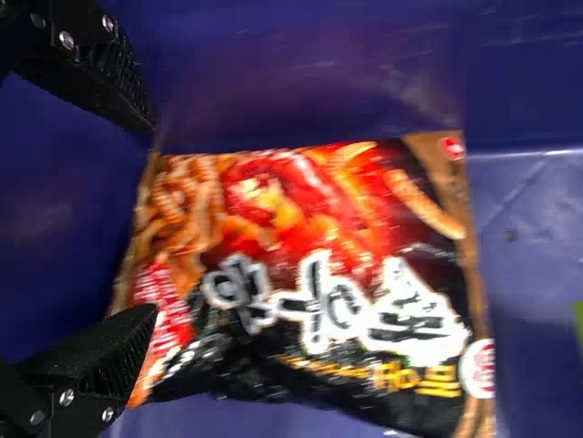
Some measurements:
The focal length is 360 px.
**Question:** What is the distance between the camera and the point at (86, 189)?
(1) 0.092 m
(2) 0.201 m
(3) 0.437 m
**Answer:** 2

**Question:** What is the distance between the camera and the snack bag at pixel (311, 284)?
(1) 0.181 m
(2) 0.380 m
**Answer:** 1

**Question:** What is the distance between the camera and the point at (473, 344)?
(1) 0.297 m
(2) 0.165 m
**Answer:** 2

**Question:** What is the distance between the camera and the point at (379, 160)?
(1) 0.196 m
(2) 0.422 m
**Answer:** 1

